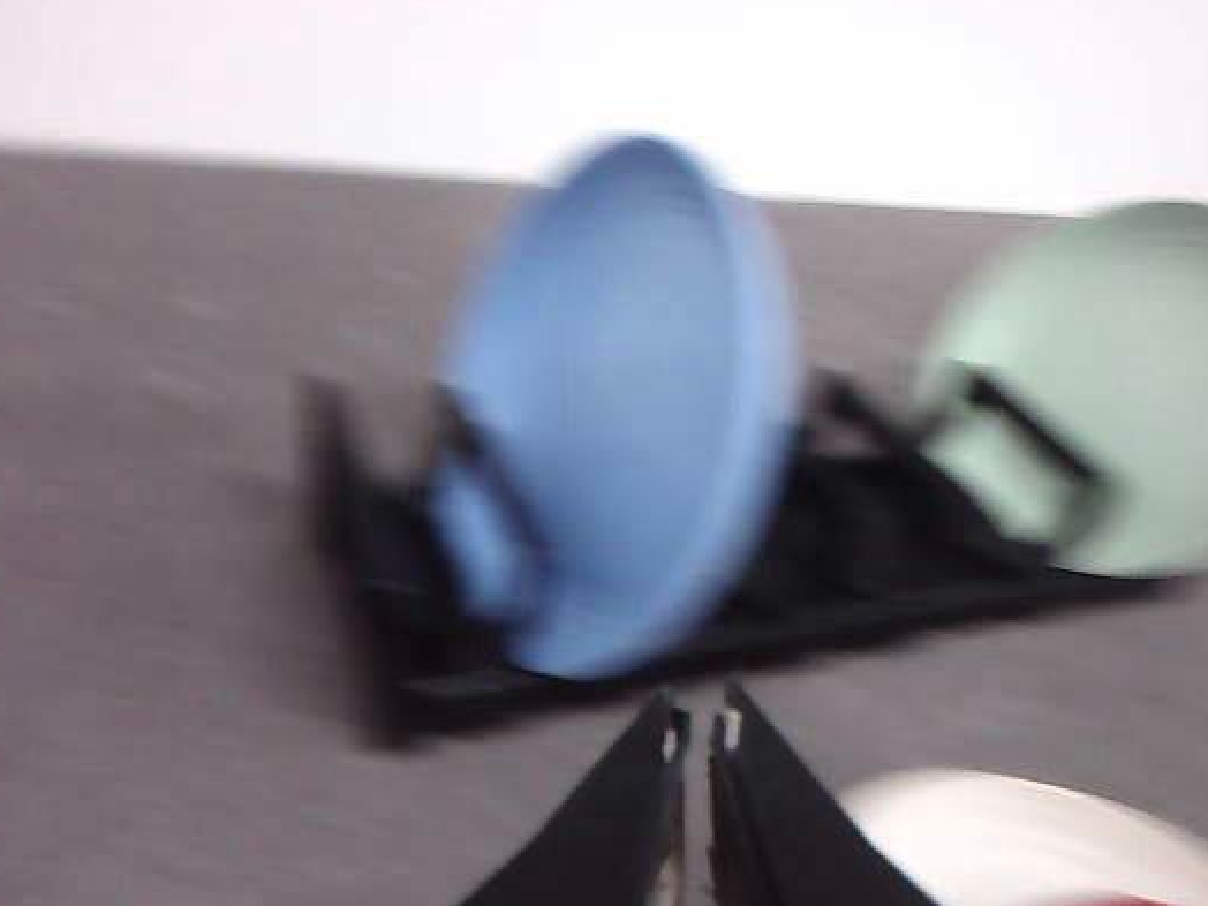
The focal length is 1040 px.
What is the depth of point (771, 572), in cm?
44.6
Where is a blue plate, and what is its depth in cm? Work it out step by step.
Position in the image: (618, 365)
Edges: (588, 677), (646, 138)
Apparent span = √((646 − 588)² + (677 − 138)²) = 542 px
Physical span ≈ 20.1 cm
Depth = focal length × physical span / apparent span = 1040 × 20.1 / 542 = 38.6 cm
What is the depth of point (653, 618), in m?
0.361
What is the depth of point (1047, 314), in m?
0.577
